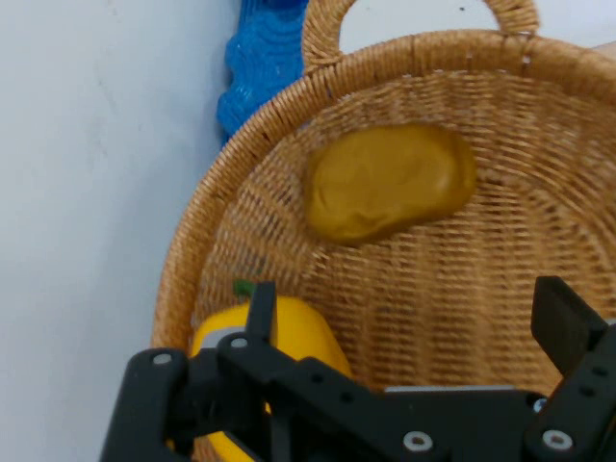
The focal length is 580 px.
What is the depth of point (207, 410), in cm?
13.2
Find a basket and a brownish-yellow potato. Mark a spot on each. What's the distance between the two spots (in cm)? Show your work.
Basket: at (424, 305), depth ≈ 30.2 cm
Brownish-yellow potato: at (381, 180), depth ≈ 28.8 cm
Difference across the image ≈ 6.8 cm
Depth difference = 30.2 - 28.8 = 1.4 cm
Distance = sqrt(difference across the image^2 + depth difference^2) = sqrt(6.8^2 + 1.4^2) = 6.9 cm
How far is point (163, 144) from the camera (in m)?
0.457
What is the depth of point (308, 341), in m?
0.257
